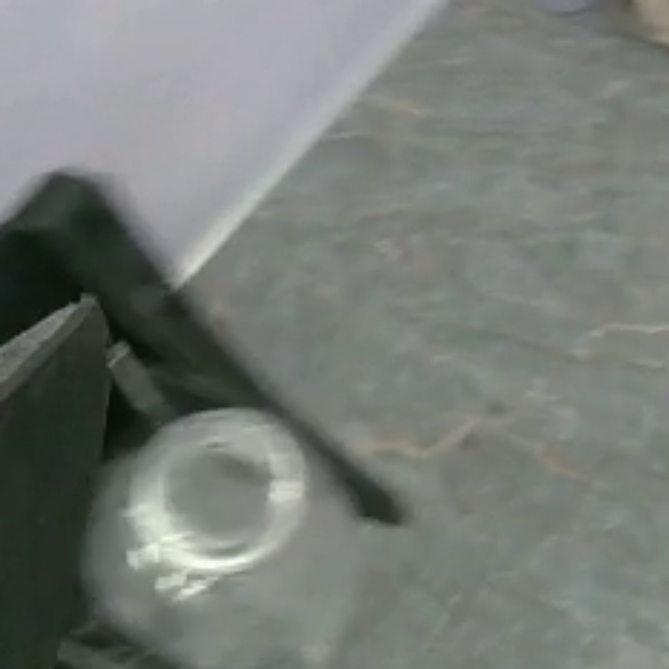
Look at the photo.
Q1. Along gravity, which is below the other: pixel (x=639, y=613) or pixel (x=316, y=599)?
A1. Pixel (x=639, y=613) is lower.

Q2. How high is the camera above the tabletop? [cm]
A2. It's 57.2 centimeters up.

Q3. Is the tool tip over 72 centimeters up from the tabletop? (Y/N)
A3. N

